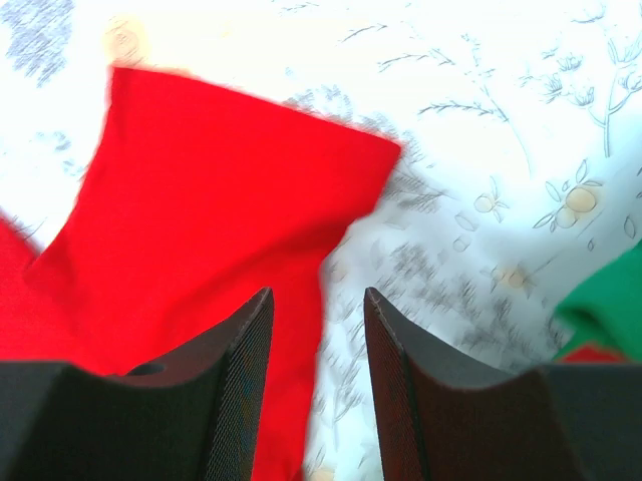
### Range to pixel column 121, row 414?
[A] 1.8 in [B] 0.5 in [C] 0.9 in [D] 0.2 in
A

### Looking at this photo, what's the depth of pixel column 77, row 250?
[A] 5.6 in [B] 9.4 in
B

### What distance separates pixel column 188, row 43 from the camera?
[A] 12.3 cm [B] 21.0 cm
B

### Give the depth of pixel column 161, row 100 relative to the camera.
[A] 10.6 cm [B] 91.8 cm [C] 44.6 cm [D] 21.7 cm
D

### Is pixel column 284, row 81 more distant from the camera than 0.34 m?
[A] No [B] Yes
A

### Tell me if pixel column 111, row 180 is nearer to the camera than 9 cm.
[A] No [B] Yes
A

